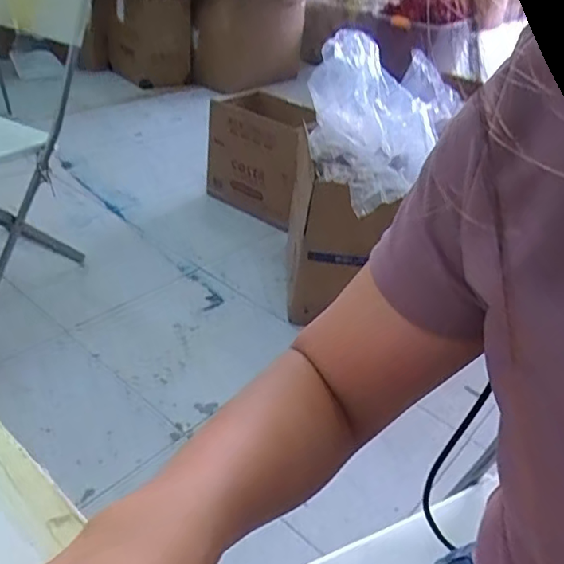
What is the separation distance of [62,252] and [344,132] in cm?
89.2

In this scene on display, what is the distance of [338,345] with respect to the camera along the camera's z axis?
33.6 centimetres

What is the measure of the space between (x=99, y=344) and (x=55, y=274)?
1.065 ft

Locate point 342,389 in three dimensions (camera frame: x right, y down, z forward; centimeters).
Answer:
(3.6, 6.4, 33.5)

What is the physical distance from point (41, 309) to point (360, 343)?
1324 millimetres

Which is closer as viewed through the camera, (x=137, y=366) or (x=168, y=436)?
(x=168, y=436)

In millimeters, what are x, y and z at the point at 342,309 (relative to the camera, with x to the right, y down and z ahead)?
(36, 16, 336)

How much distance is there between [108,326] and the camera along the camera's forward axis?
1485mm

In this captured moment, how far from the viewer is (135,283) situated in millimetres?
1634

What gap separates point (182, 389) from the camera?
1.332 m

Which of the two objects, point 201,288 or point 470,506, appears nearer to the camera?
point 470,506

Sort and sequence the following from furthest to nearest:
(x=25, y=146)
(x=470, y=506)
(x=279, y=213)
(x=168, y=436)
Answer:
1. (x=279, y=213)
2. (x=25, y=146)
3. (x=168, y=436)
4. (x=470, y=506)

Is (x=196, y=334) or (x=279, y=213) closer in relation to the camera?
(x=196, y=334)

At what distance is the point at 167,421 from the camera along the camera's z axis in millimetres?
1237

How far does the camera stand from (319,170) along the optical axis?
1391mm

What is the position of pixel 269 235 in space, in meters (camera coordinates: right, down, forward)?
(-0.042, -0.159, 1.923)

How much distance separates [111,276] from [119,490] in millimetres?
710

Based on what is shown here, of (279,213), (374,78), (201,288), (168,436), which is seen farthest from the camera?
(279,213)

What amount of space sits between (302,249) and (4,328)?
2.512 feet

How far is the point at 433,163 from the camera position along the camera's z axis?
0.271 meters

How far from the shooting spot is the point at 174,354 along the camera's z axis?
1430 millimetres

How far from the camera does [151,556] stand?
183 millimetres

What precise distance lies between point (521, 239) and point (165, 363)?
1.252m
